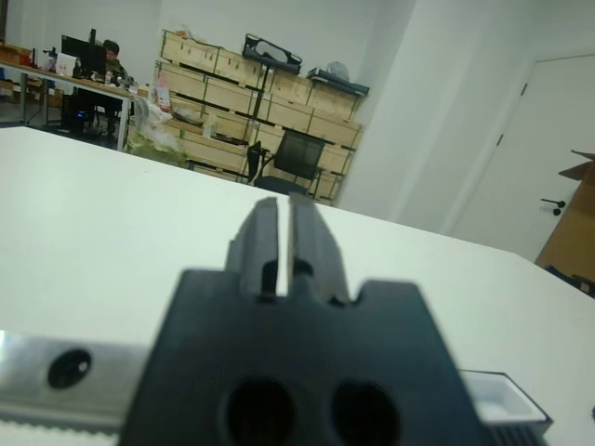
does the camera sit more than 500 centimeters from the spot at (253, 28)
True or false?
false
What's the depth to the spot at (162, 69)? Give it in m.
Close to 2.323 meters.
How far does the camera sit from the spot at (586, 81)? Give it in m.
The camera is 1.836 meters from the spot at (586, 81).
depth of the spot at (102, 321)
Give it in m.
0.195 meters from the camera.
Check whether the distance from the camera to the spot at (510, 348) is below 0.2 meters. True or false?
false
